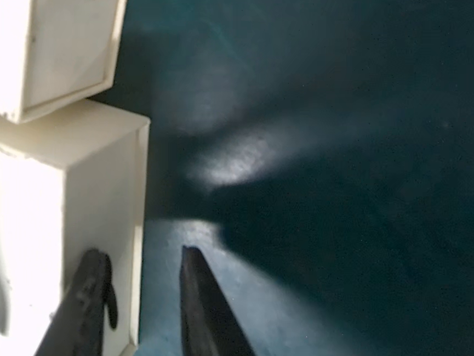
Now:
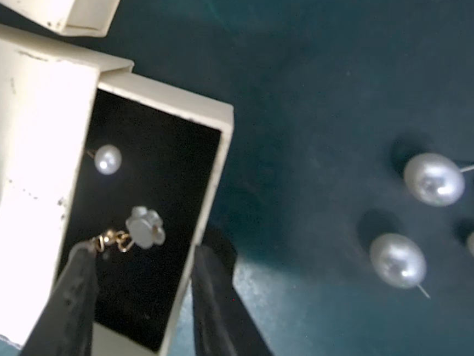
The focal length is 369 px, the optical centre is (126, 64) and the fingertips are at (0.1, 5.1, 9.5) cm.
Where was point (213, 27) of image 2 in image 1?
[233, 68]
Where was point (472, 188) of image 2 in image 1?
out of view
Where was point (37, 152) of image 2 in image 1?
[24, 253]
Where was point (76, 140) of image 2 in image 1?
[55, 247]
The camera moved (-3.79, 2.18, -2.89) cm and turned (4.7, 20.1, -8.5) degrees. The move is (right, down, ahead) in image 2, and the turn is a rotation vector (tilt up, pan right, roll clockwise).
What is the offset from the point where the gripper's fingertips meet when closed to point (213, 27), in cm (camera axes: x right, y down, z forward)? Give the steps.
In image 1: (233, 68)
Lens distortion: small
Without the rotation = (233, 68) rotated by (-4.7, -20.1, 8.5) degrees = (97, 104)
Parallax in x = 97 - 213 = -116 px
Pixels from centre = 97 - 126 = -29 px
Depth = (focal length · move right - pixels from centre · move ahead) / parallax = (369 · (-3.79) - (-29) · (-2.89)) / (-116) = (-1398.51 - 83.81) / (-116) = -1482.32 / (-116) = 12.8 cm
Right of the camera = (x - centre x) · depth / focal length = (213 - 126) · 12.8 / 369 = 3.0 cm
Down from the camera = (y - centre y) · depth / focal length = (27 - 64) · 12.8 / 369 = -1.3 cm
Offset = (right, down, depth) - fingertips = (3.0, -1.3, 12.8) - (0.1, 5.1, 9.5) = (2.9, -6.4, 3.3) cm
If I closed now, would that point be between the fingertips? no
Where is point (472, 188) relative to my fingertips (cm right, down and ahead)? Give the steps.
In image 1: out of view, so can't triangulate
Depth by eye ≈ 10.9 cm
Right of the camera ≈ 10.2 cm
Down from the camera ≈ 3.4 cm
Offset = (right, down, depth) - fingertips = (10.2, 3.4, 10.9) - (0.1, 5.1, 9.5) = (10.1, -1.7, 1.4) cm
If I closed now, would that point be between the fingertips? no
